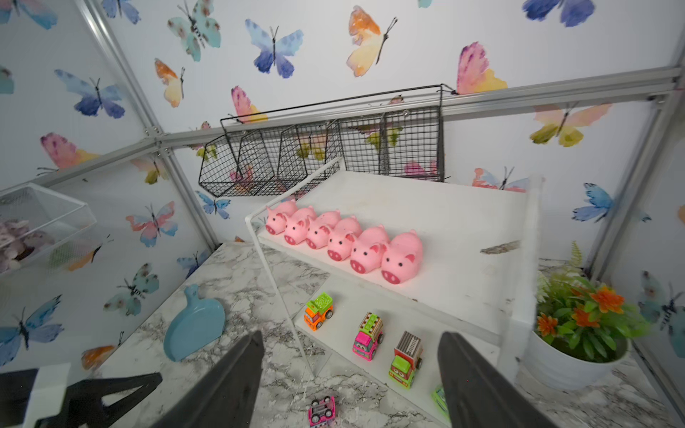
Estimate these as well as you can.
approach-axis distance from fingertips to the pink truck located at [321, 410] (centimeters): 17.6
lateral correction for the pink truck located at [321, 410]: left
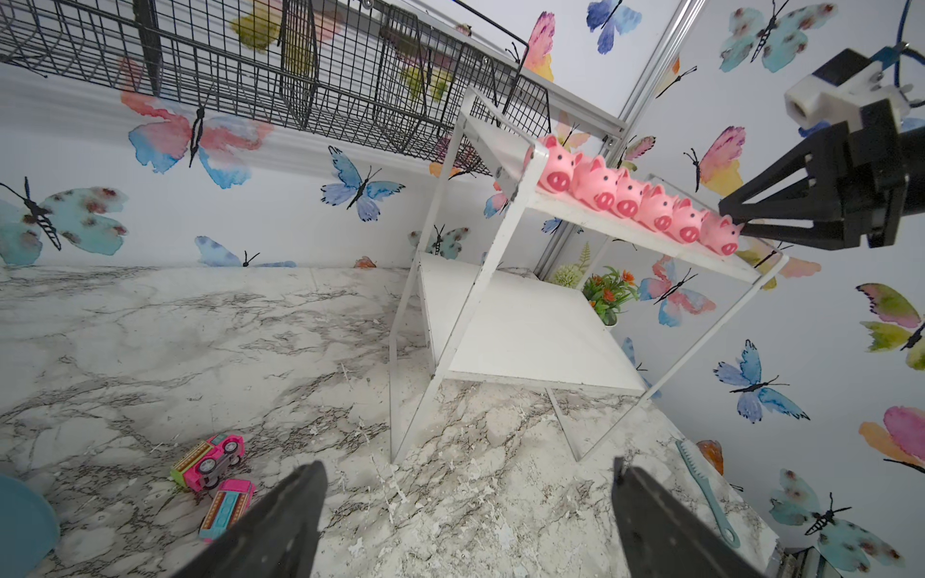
approach-axis distance from fingertips to the pink truck located at [227, 508] (centimeters): 10.6
lateral correction for the pink-and-green truck located at [211, 461]: left
